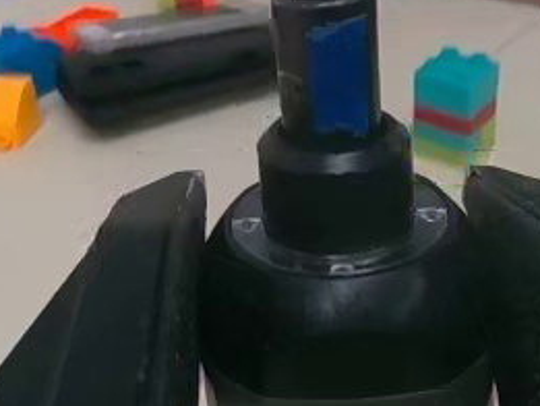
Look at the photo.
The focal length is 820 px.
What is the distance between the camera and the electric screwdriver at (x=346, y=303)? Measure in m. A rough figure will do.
Approx. 0.08 metres
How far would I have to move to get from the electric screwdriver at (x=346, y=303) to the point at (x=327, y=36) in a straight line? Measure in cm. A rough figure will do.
Approx. 3 centimetres
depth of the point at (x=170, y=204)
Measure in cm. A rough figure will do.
Approx. 9 centimetres
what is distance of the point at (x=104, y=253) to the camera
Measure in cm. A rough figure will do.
Approx. 8 centimetres
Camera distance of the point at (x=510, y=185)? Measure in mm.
Approx. 88 millimetres
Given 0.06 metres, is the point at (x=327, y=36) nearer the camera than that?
No
